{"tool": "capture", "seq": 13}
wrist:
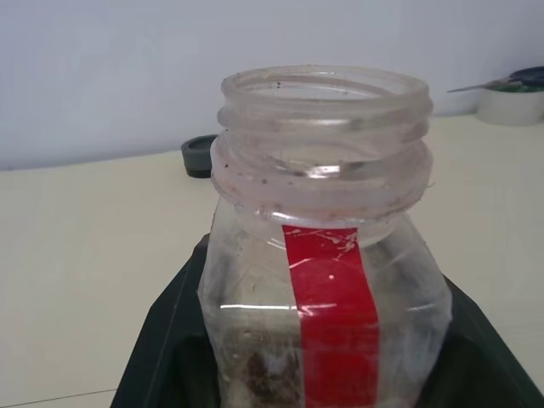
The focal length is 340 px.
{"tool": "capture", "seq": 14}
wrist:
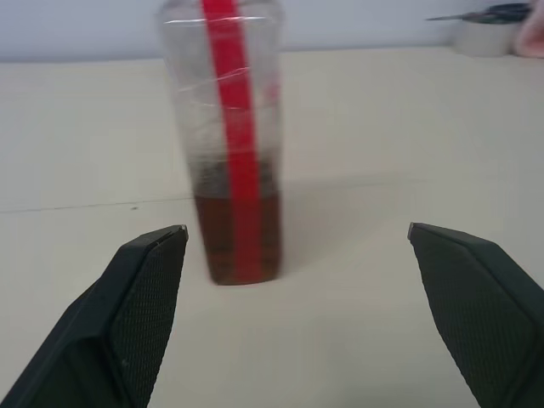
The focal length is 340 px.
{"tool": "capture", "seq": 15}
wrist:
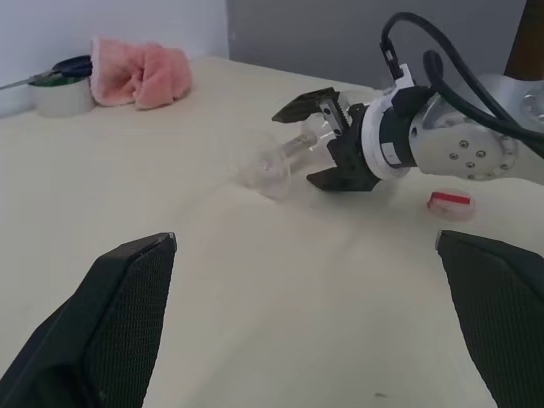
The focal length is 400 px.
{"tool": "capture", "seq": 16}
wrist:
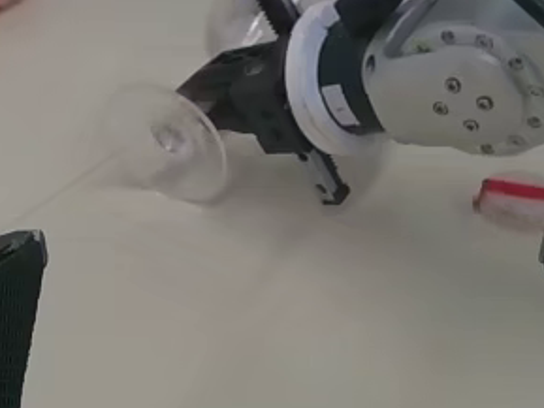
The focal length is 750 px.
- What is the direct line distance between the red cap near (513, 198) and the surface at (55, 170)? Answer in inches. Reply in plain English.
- A straight line from the red cap near (513, 198) to the surface at (55, 170) would be 9.1 in long.
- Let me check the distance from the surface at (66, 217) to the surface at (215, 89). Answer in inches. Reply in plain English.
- Measured point to point, the surface at (66, 217) and the surface at (215, 89) are 3.7 in apart.
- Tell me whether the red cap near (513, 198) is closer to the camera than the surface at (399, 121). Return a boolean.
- false
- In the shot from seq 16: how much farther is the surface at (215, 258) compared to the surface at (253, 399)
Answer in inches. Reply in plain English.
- The distance from the camera to the surface at (215, 258) exceeds that to the surface at (253, 399) by 2.4 in.
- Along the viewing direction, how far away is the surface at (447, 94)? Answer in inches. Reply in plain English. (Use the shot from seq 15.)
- The surface at (447, 94) appears at a camera distance of 9.5 in.
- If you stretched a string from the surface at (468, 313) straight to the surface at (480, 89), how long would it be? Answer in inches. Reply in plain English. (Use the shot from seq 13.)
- The actual distance between the surface at (468, 313) and the surface at (480, 89) is close to 21.7 in.
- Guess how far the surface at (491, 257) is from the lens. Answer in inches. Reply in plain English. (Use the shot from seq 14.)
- The range from the camera to the surface at (491, 257) is 2.8 in.
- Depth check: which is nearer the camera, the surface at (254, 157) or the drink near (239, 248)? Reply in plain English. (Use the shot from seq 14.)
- Between the surface at (254, 157) and the drink near (239, 248), the one closer to the camera is the surface at (254, 157).
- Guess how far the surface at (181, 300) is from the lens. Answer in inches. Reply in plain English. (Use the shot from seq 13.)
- The surface at (181, 300) lies at roughly 2.6 in from the camera.
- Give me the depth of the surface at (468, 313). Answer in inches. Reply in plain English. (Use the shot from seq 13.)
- The camera sees the surface at (468, 313) at a depth of 2.8 in.
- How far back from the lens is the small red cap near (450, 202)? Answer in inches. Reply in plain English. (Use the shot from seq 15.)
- The z-distance from the camera to the small red cap near (450, 202) is 13.6 in.
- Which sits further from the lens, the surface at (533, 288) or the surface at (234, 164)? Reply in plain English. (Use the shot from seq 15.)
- Of the surface at (234, 164) and the surface at (533, 288), the camera is farther from the surface at (234, 164).
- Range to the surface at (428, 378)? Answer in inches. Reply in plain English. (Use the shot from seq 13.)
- The camera is separated from the surface at (428, 378) by 2.6 in.
